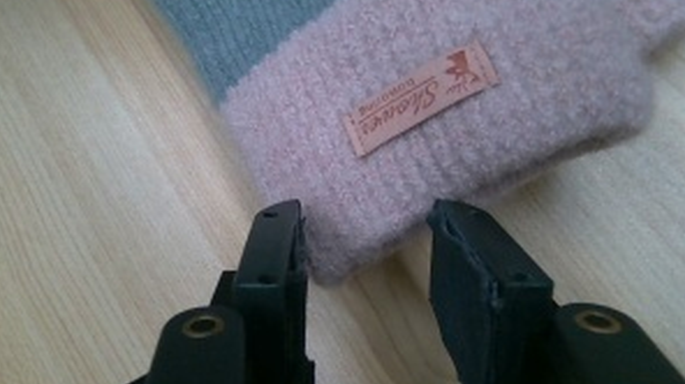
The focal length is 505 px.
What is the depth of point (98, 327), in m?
0.141
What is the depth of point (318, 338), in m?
0.128
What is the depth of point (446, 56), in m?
0.109
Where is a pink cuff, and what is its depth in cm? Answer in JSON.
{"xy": [485, 79], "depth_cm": 10.5}
